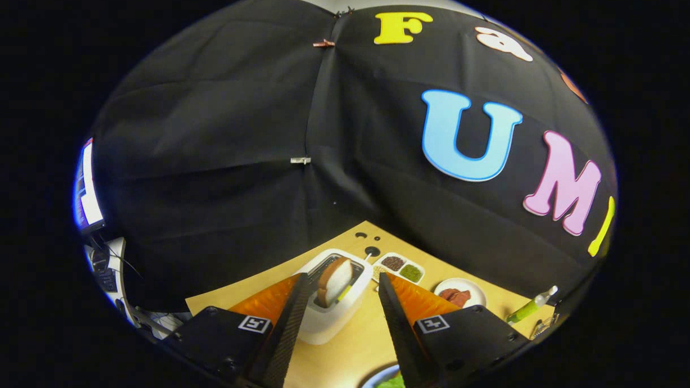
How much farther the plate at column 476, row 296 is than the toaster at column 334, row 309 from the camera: 15 cm.
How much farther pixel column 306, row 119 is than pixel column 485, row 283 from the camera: 36 cm.
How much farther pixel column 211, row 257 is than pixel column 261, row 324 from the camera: 58 cm.
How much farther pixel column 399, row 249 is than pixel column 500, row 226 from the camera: 19 cm.
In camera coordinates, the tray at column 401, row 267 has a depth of 53 cm.
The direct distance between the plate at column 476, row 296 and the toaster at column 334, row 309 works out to 49 cm.
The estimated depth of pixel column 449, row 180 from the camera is 56 cm.
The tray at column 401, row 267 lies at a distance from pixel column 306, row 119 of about 83 cm.
